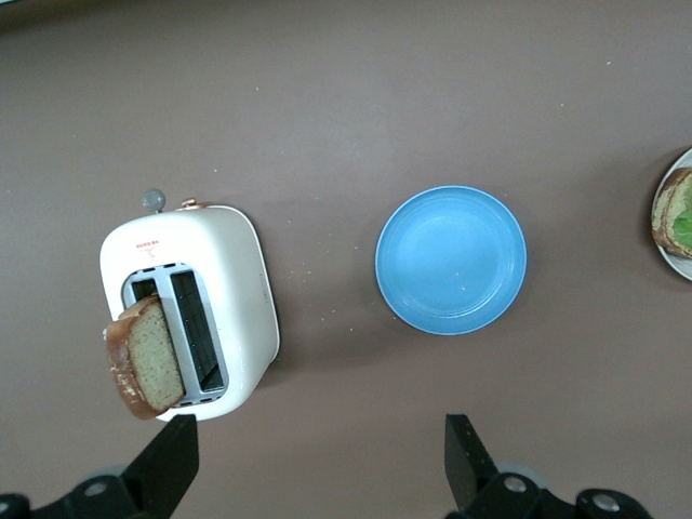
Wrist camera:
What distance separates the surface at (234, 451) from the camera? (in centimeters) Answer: 62.7 cm
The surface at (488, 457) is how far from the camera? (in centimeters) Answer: 11.8 cm
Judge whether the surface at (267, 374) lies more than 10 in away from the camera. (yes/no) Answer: Yes
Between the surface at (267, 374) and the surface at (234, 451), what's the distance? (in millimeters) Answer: 135 mm
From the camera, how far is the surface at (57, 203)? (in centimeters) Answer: 57.3 cm
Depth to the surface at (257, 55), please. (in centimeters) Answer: 53.9 cm
